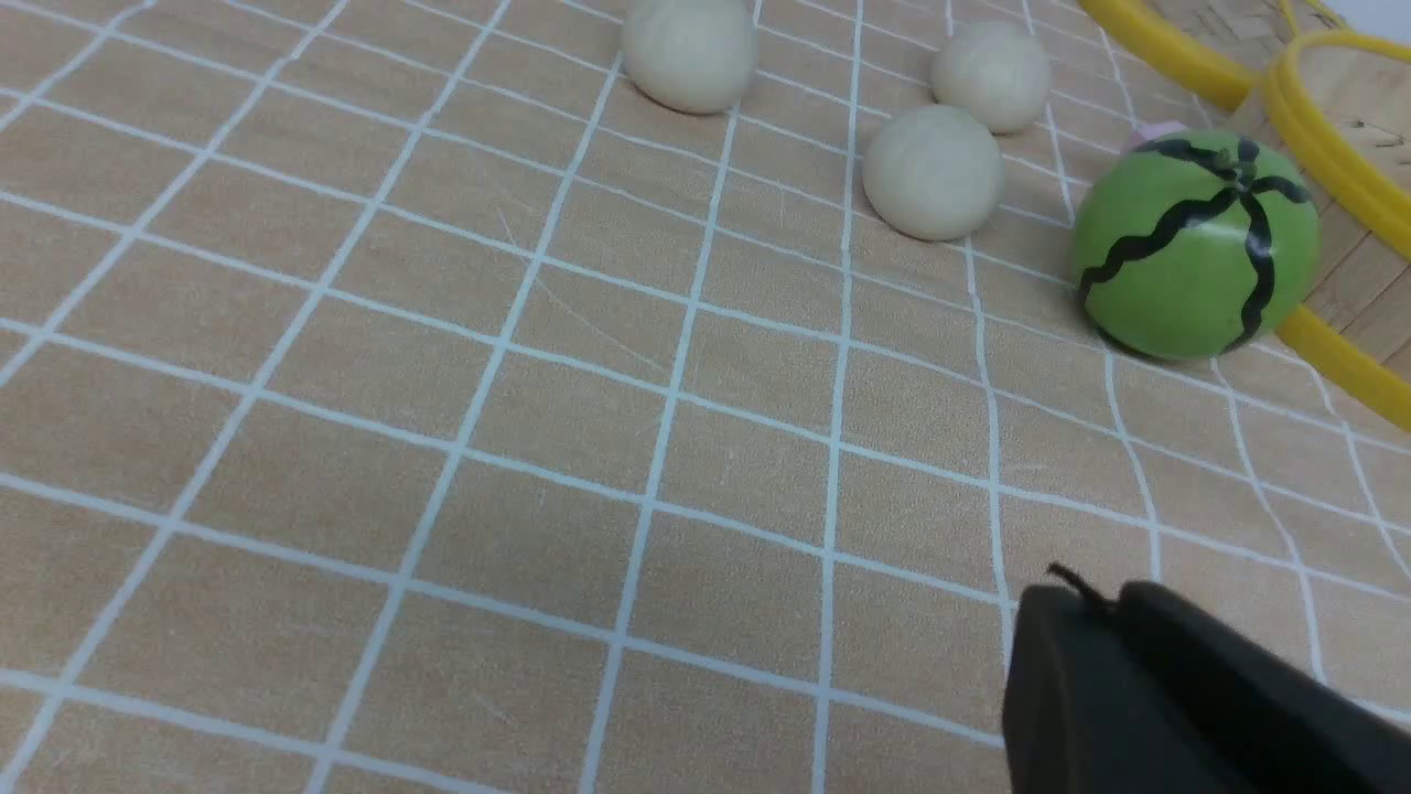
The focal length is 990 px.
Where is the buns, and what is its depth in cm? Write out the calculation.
Position in the image: (689, 50)
Endpoints: (621, 57), (756, 57)
Size in the image = 756 - 621 = 135 px
True size ≈ 4.9 cm
Distance = focal length * true size / size in the image = 990 * 4.9 / 135 = 35.9 cm
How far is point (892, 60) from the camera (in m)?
0.452
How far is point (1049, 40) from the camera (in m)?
0.525
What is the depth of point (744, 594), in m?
0.236
